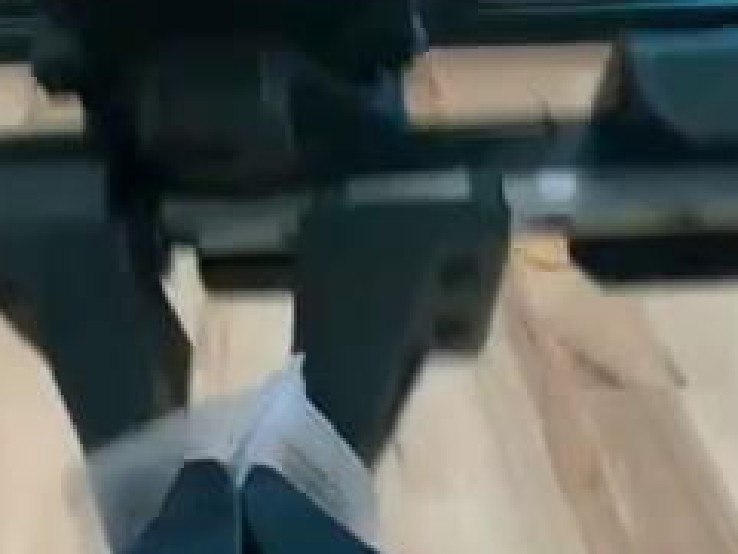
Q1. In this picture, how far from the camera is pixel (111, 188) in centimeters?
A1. 15.4 centimetres

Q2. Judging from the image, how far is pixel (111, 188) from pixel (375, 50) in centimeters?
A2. 4.6 centimetres

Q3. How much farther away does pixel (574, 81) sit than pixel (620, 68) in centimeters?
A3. 42.7 centimetres

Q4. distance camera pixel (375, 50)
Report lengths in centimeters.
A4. 16.1 centimetres

